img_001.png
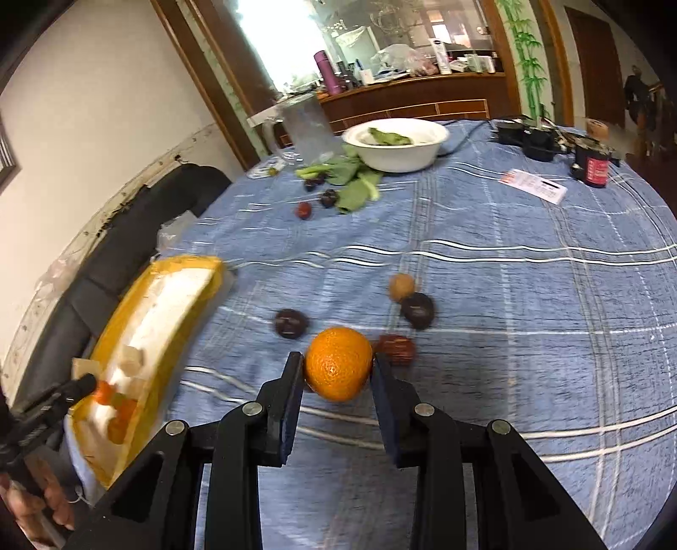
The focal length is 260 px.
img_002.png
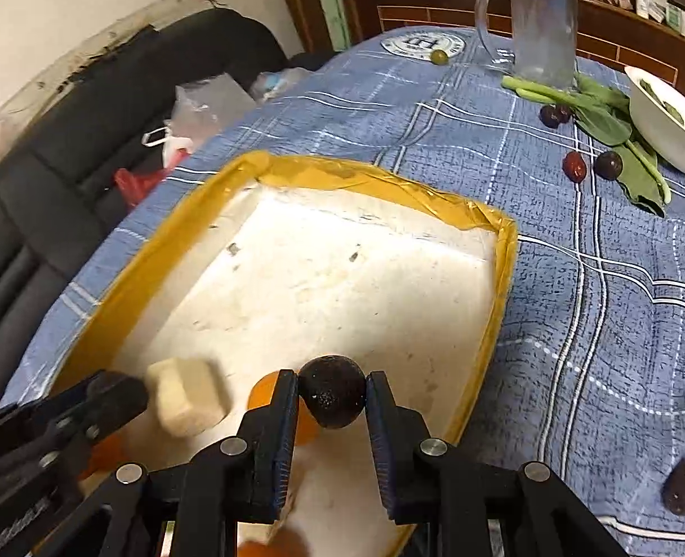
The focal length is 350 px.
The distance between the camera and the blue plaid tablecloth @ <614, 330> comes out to 143 mm.
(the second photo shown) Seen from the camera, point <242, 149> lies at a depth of 311 mm.
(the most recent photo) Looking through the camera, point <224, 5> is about 1009 mm away.
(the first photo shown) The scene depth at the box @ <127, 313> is 305 mm.
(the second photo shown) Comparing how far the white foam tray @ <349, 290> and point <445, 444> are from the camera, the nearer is point <445, 444>.
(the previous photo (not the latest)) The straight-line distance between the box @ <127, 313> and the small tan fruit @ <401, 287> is 387 mm.
